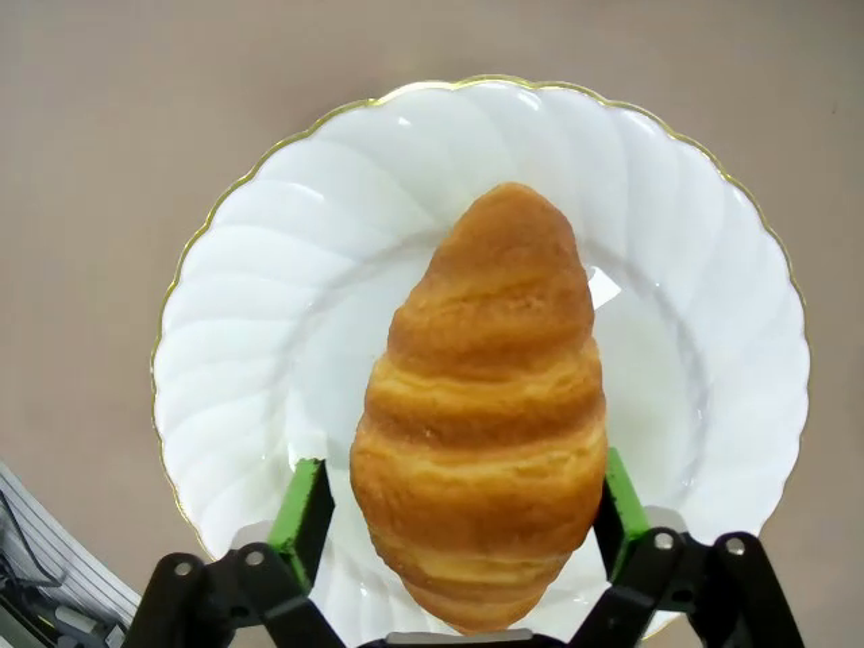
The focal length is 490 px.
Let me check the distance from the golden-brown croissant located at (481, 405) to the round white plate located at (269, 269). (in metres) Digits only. 0.070
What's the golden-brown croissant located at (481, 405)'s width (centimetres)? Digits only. 6.1
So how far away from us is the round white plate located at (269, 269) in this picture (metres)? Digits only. 0.130
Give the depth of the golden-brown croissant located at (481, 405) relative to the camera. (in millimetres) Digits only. 104
